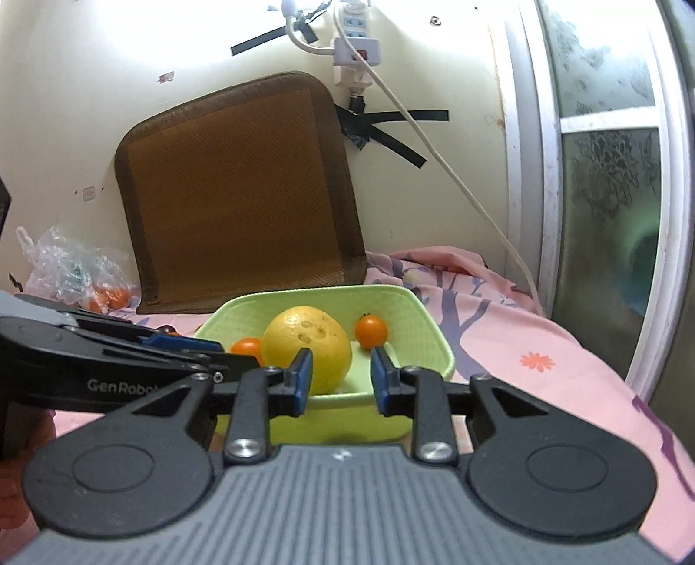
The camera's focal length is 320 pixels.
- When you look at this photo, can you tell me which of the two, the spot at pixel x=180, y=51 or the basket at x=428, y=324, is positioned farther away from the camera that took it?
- I think the spot at pixel x=180, y=51.
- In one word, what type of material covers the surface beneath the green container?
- Cloth
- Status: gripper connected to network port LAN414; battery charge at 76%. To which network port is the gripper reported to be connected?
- The gripper is connected to network port LAN414.
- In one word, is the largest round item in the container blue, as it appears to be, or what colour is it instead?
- Yellow
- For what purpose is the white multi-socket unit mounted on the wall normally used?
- Supplying electricity to devices
